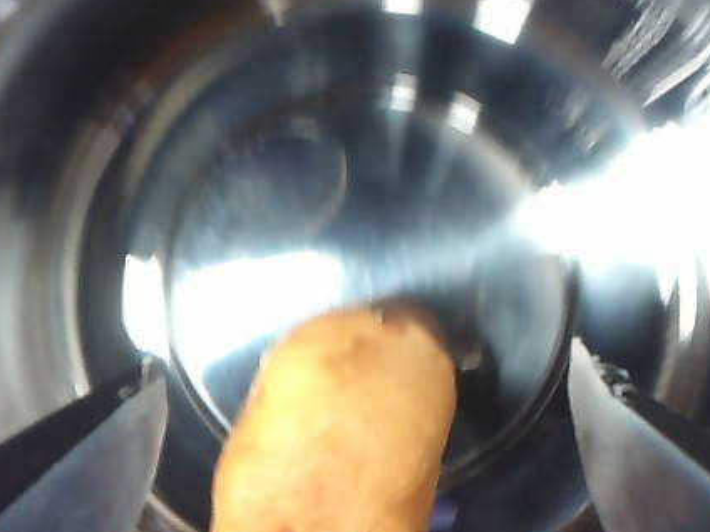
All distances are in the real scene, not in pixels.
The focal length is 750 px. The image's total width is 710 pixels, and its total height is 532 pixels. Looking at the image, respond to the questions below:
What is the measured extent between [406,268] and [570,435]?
75 mm

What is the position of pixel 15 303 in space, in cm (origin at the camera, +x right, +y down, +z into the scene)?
(-9.9, 1.1, 22.4)

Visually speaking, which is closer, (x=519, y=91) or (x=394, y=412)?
(x=394, y=412)

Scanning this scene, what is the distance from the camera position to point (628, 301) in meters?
0.23

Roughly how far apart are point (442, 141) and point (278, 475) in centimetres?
13.0

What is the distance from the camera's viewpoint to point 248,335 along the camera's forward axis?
0.26 meters

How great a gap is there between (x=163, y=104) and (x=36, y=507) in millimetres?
170

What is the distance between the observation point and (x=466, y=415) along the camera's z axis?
0.25 m

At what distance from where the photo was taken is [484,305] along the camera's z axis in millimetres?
252

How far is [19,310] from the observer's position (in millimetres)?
225

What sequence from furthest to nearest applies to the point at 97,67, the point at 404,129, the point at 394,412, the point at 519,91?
the point at 404,129 → the point at 519,91 → the point at 97,67 → the point at 394,412

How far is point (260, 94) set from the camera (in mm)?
253

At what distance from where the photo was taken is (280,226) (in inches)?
10.45

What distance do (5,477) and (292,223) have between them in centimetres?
18.1

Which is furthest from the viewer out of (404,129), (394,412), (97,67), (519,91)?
(404,129)

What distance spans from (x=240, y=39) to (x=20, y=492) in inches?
7.00

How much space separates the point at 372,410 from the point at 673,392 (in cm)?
9.1

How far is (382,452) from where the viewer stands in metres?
0.18

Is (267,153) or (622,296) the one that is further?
(267,153)

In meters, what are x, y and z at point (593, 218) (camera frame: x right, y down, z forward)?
(0.077, -0.015, 0.241)

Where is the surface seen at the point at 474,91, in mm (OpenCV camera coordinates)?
(40, -58, 247)

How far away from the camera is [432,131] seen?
0.849 feet

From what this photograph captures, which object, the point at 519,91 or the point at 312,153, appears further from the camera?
the point at 312,153
